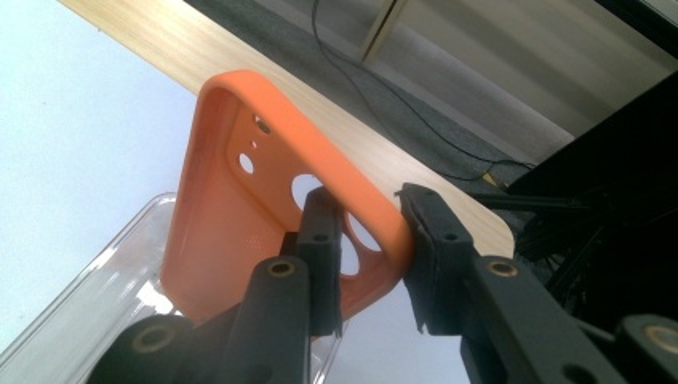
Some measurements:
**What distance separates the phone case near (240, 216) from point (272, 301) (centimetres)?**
5.8 cm.

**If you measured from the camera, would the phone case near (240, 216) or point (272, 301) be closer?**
Point (272, 301).

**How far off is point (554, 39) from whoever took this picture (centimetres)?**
113.3 cm.

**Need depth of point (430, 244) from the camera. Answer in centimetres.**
7.4 cm.

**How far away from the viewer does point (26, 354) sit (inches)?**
6.5 in.

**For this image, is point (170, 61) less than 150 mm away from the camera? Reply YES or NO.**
NO.

